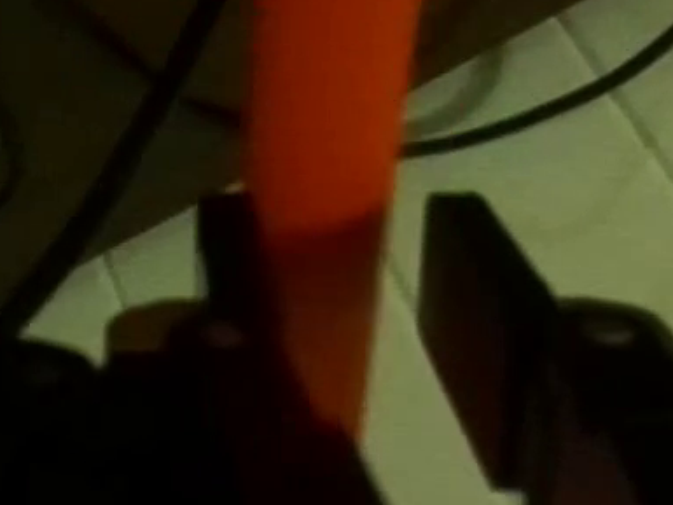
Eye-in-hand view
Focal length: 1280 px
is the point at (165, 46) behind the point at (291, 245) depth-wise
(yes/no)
yes
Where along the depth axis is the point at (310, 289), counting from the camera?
approximately 6.5 in
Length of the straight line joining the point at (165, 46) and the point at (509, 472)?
approximately 8.3 in
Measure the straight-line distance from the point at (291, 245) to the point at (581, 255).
approximately 10.2 in
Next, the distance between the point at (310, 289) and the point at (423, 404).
approximately 9.4 in
